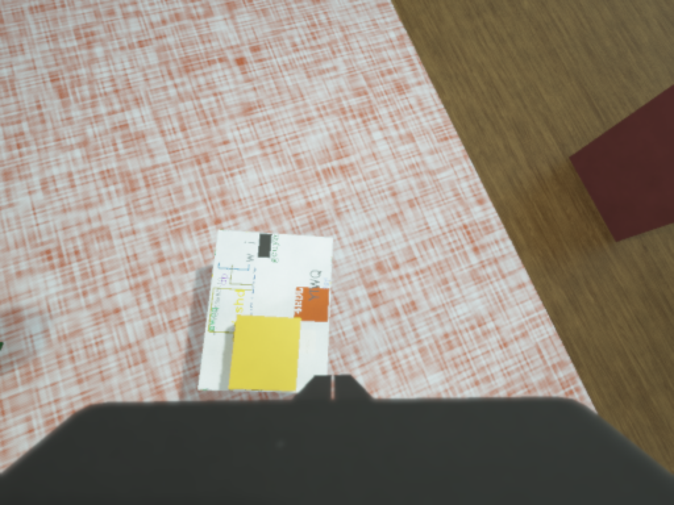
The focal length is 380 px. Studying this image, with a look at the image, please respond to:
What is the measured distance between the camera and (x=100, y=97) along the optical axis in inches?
14.64

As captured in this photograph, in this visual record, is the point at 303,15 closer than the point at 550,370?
No

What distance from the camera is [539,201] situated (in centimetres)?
120.7

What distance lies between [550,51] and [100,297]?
159.8 centimetres

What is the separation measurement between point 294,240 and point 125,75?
0.882ft

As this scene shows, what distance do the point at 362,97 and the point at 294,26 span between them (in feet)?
0.364

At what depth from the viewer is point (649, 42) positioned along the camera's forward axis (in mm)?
1428

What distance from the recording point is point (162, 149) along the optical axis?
36.6cm

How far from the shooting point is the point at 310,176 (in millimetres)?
376

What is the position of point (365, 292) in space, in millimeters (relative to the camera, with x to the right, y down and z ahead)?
(26, 37, 354)

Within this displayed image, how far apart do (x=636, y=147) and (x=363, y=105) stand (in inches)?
40.06

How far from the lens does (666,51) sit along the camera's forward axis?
4.679ft

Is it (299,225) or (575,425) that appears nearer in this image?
(575,425)

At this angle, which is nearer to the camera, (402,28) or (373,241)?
(373,241)

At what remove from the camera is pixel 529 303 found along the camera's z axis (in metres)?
0.370

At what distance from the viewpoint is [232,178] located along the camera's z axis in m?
0.367

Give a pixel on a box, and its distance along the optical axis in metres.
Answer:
(267, 289), 0.259 metres

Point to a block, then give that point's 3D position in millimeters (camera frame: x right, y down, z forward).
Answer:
[265, 353], at (-41, 58, 222)

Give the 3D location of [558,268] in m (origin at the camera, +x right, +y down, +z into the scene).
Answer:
(0.667, 0.049, 1.157)
